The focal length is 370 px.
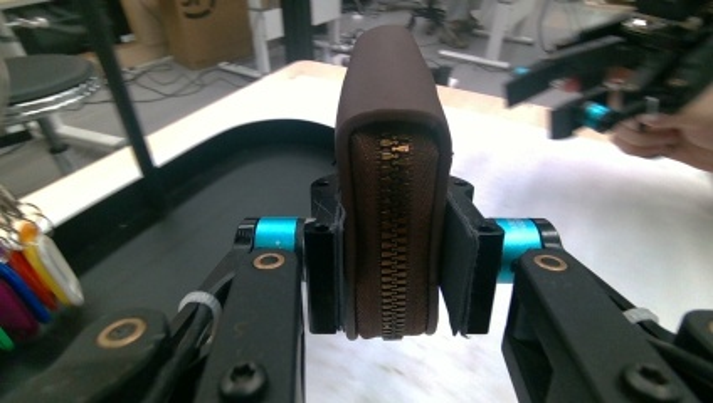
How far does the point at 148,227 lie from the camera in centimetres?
28.4

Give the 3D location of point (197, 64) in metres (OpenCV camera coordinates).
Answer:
(-1.024, -0.881, 2.337)

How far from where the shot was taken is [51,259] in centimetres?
19.3

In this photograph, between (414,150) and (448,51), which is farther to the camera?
(448,51)

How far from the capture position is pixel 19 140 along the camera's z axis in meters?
1.574

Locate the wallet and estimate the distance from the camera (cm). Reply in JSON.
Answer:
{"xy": [390, 168], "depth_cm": 8.1}

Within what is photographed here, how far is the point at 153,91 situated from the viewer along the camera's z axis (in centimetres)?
205.7

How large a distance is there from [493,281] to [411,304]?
0.079 ft

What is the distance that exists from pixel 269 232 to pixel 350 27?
326.5 centimetres

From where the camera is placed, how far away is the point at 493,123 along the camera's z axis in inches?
17.42

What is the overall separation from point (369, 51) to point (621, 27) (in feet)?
0.847

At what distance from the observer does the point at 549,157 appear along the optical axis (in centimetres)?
38.3

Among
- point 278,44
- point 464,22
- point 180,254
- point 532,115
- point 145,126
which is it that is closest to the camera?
point 180,254

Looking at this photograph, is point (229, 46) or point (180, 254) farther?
point (229, 46)

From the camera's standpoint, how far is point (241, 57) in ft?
8.217

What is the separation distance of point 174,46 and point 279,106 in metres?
2.374

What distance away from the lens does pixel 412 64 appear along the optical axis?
0.317 feet

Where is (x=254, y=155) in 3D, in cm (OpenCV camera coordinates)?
(-10.4, -4.7, 37.3)
